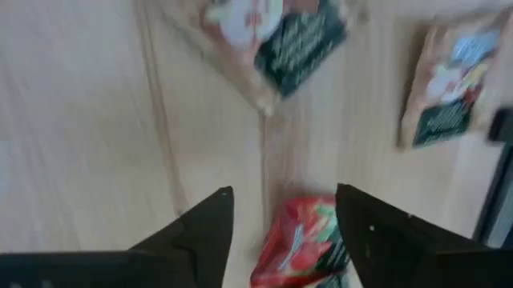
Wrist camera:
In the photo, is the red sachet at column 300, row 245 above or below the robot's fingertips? The red sachet at column 300, row 245 appears below the robot's fingertips in the photo.
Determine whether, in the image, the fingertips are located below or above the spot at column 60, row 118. The fingertips appear below the spot at column 60, row 118 in the image.
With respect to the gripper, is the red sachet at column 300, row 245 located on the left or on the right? My answer: right.
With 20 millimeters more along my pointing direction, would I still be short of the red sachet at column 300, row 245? Yep.
